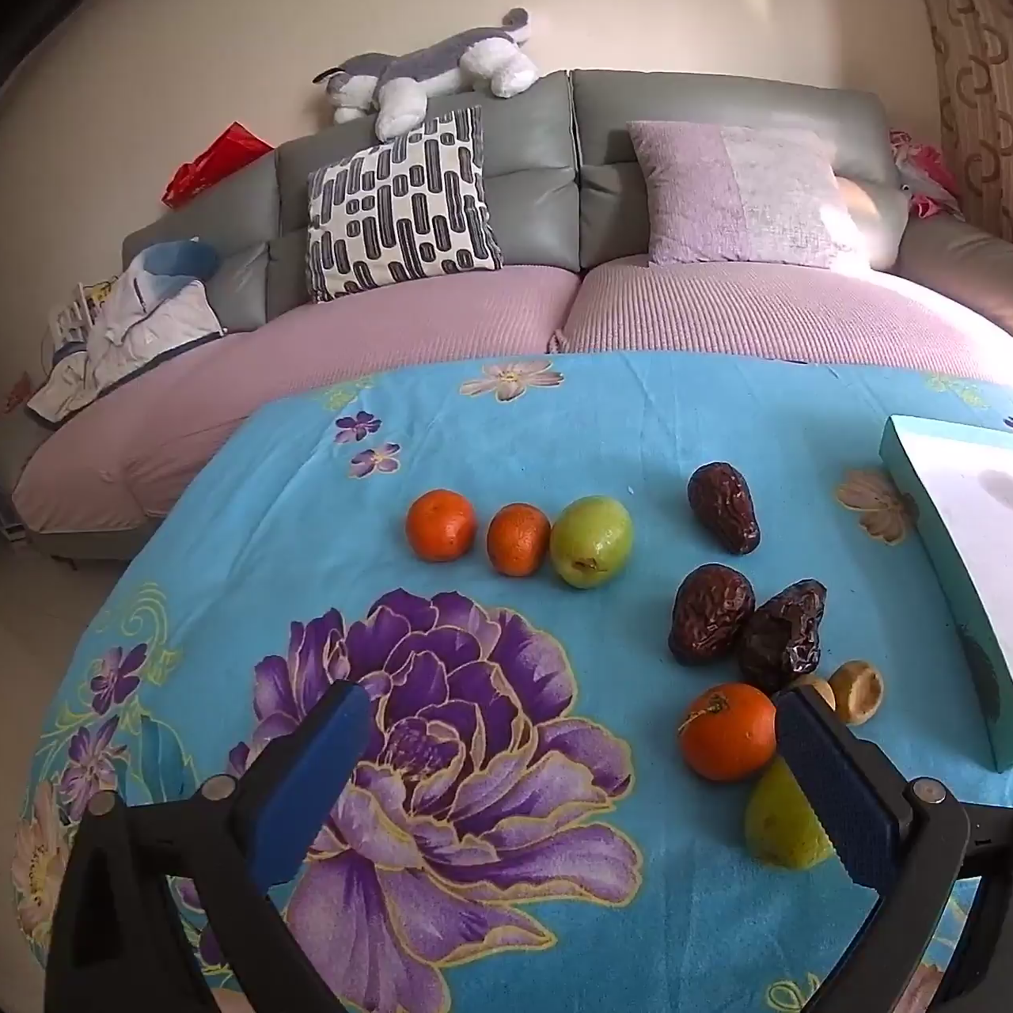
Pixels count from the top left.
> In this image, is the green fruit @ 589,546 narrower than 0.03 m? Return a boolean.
False
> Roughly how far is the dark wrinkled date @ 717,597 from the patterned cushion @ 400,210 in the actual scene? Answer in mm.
892 mm
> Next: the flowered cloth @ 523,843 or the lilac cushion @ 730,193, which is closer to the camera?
The flowered cloth
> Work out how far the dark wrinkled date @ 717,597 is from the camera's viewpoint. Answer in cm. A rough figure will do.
19 cm
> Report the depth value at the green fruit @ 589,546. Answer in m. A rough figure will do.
0.22 m
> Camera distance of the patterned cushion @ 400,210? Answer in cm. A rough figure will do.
70 cm
